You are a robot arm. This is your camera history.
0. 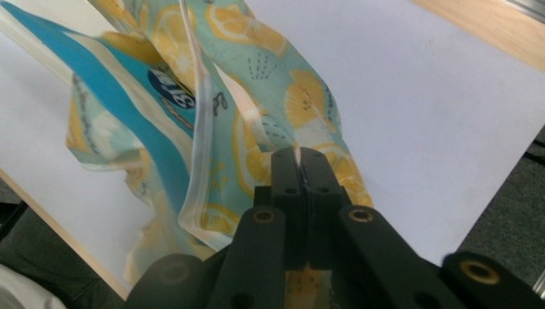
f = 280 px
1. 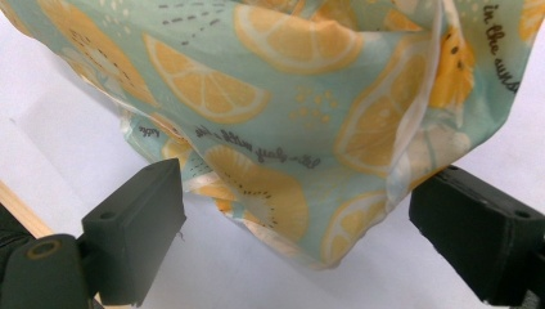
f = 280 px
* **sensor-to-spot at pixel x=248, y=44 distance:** 6.0 centimeters
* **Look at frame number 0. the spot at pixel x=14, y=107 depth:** 40.1 centimeters
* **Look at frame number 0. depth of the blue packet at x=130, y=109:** 10.7 centimeters
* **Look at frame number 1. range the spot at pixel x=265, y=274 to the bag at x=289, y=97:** 13.8 centimeters
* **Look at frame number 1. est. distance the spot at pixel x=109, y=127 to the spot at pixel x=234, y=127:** 16.2 centimeters
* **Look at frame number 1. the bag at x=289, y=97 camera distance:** 6.4 centimeters
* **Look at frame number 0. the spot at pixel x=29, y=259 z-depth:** 47.3 centimeters
